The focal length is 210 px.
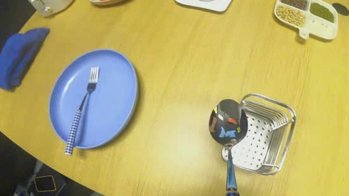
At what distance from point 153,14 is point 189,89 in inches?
10.04

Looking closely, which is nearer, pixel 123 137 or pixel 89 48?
pixel 123 137

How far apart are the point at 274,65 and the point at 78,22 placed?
544 mm

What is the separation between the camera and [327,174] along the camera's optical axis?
0.272 meters

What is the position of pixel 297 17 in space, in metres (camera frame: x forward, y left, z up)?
(0.396, -0.261, 0.231)

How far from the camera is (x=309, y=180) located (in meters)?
0.276

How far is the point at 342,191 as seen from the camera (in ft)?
0.823

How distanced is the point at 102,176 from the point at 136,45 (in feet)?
1.012

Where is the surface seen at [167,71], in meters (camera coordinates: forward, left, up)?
(0.404, 0.014, 0.059)

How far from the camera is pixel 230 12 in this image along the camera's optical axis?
44.1 cm

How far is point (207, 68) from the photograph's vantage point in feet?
1.281

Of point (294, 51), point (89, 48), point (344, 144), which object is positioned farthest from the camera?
point (89, 48)

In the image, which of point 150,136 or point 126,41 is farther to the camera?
point 126,41

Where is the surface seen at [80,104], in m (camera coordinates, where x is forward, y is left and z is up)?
(0.408, 0.196, -0.007)

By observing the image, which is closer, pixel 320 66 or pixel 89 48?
pixel 320 66

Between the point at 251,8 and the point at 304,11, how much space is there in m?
0.131

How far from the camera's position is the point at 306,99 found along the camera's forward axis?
334 mm

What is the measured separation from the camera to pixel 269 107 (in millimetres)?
305

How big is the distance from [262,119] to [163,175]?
0.201 metres

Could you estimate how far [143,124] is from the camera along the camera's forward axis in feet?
1.213

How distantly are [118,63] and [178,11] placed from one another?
0.198 m

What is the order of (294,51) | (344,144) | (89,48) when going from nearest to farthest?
(344,144), (294,51), (89,48)

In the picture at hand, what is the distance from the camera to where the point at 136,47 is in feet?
1.460
